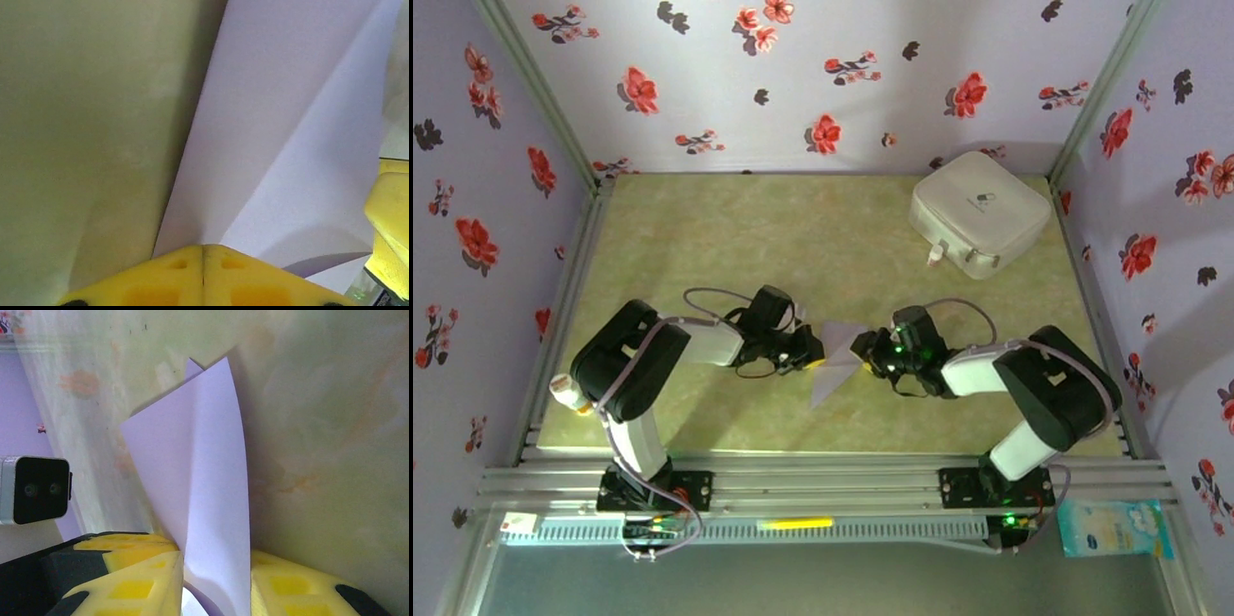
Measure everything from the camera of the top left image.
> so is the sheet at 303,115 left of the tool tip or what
no
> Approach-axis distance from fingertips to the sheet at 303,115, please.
2.8 cm
